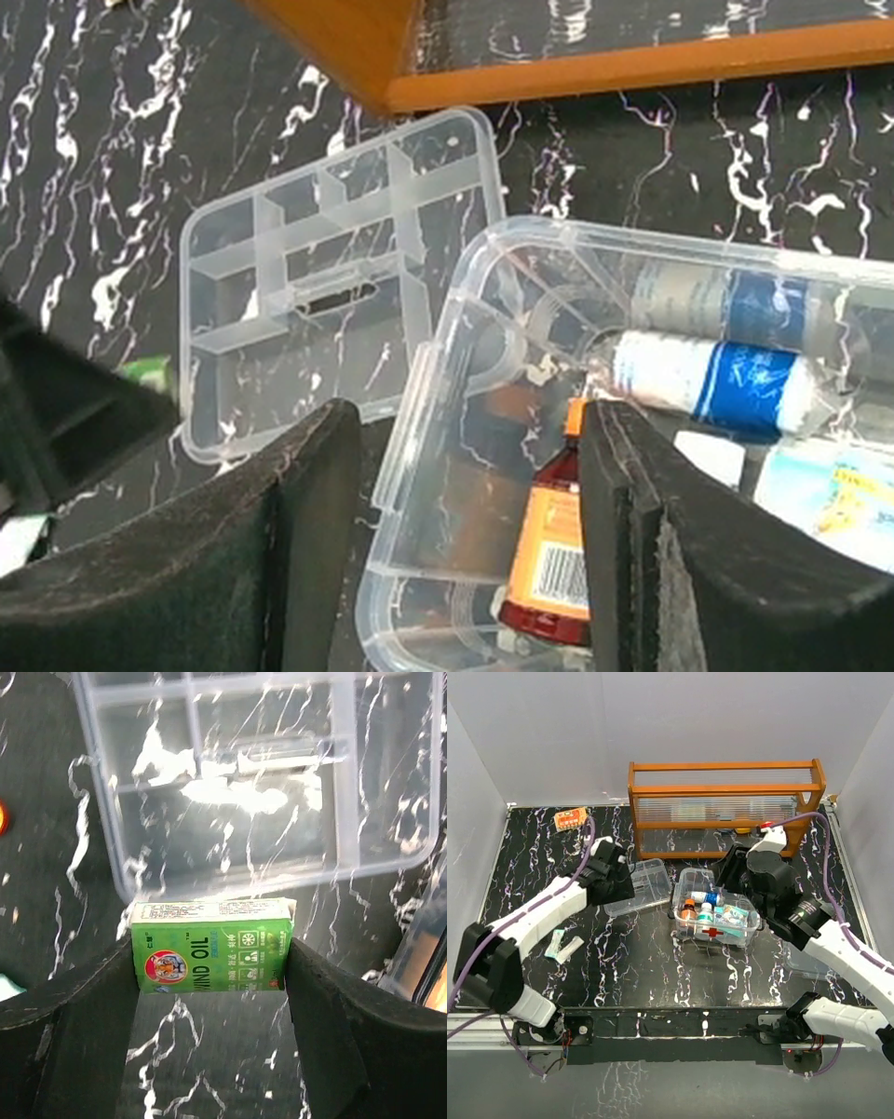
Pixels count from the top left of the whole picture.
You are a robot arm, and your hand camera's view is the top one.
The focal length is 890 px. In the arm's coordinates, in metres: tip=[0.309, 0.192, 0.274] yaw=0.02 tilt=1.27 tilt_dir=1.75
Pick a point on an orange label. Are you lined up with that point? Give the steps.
Orange label: at (549, 561)
Where the gripper would land if lowered vertically: (757, 546)
Gap right in the picture ≈ -0.075 m
Gap up in the picture ≈ -0.005 m
Picture right, in the arm's axes = (cos(yaw), sin(yaw)) = (cos(0.02), sin(0.02)) = (1.000, 0.020)
Picture up, in the arm's axes = (-sin(yaw), cos(yaw)) = (-0.020, 1.000)
Move = gap right × picture right + gap up × picture up = -0.075 × (1.000, 0.020) + (-0.005) × (-0.020, 1.000) = (-0.075, -0.007) m
New position = tip + move = (0.309, 0.192) + (-0.075, -0.007) = (0.234, 0.185) m
Length of the move = √((-0.075)² + (-0.007)²) = 0.075 m
Lined up (within 0.02 m)? 0.075 ≥ 0.02, so no
